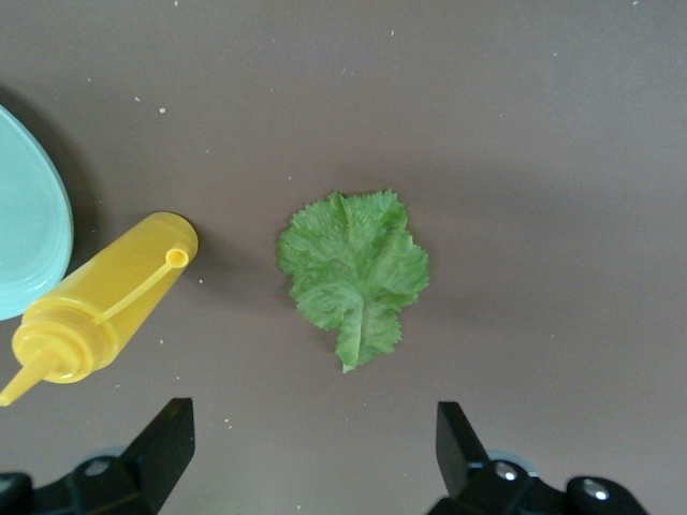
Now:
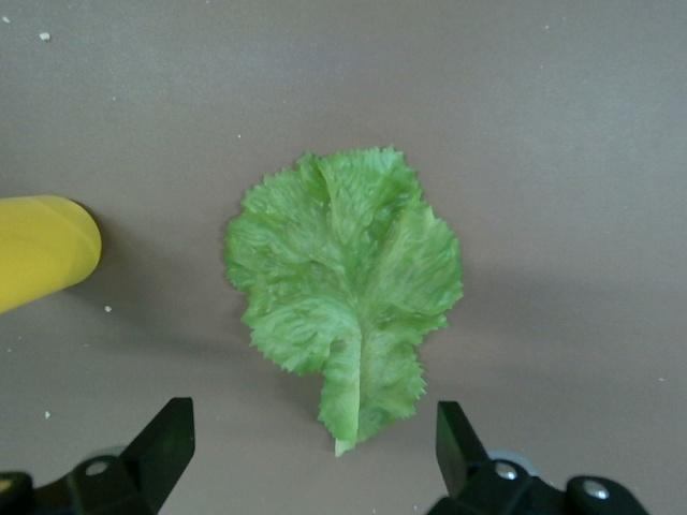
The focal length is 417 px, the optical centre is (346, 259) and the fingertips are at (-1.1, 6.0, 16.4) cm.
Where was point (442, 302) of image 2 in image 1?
[415, 288]
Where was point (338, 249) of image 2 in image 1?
[352, 254]
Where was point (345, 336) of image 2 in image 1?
[354, 307]
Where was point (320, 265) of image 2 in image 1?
[339, 261]
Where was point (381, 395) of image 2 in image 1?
[373, 338]
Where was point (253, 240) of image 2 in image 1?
[298, 247]
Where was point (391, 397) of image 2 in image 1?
[379, 340]
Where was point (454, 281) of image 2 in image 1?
[424, 277]
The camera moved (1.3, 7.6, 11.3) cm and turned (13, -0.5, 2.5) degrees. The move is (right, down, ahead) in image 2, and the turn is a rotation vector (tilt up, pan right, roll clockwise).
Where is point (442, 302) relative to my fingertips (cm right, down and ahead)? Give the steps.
Same point in image 1: (415, 288)
Lens distortion: small
Without the rotation = (415, 288) rotated by (-13, 0.5, -2.5) degrees = (425, 383)
Disparity in y = 383 − 302 = 81 px
Pixels from centre = 383 − 259 = 124 px
Depth = (focal length × move down − pixels from centre × move ahead) ÷ disparity = (417 × 7.6 − 124 × 11.3) ÷ 81 = (3169.2 − 1401.2) ÷ 81 = 1768 ÷ 81 = 21.8 cm
Right of the camera = (x − centre x) × depth ÷ focal length = (442 − 346) × 21.8 ÷ 417 = 5.0 cm
Down from the camera = (y − centre y) × depth ÷ focal length = (302 − 259) × 21.8 ÷ 417 = 2.2 cm
Offset = (right, down, depth) − fingertips = (5.0, 2.2, 21.8) − (-1.1, 6.0, 16.4) = (6.1, -3.8, 5.4) cm
Between the fingers? no
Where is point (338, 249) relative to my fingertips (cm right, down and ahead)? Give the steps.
Same point in image 1: (352, 254)
Lens distortion: small
Without the rotation = (352, 254) rotated by (-13, 0.5, -2.5) degrees = (358, 350)
Disparity in y = 350 − 249 = 101 px
Pixels from centre = 350 − 259 = 91 px
Depth = (focal length × move down − pixels from centre × move ahead) ÷ disparity = (417 × 7.6 − 91 × 11.3) ÷ 101 = (3169.2 − 1028.3) ÷ 101 = 2140.9 ÷ 101 = 21.2 cm
Right of the camera = (x − centre x) × depth ÷ focal length = (338 − 346) × 21.2 ÷ 417 = -0.4 cm
Down from the camera = (y − centre y) × depth ÷ focal length = (249 − 259) × 21.2 ÷ 417 = -0.5 cm
Offset = (right, down, depth) − fingertips = (-0.4, -0.5, 21.2) − (-1.1, 6.0, 16.4) = (0.7, -6.5, 4.8) cm
Between the fingers? no
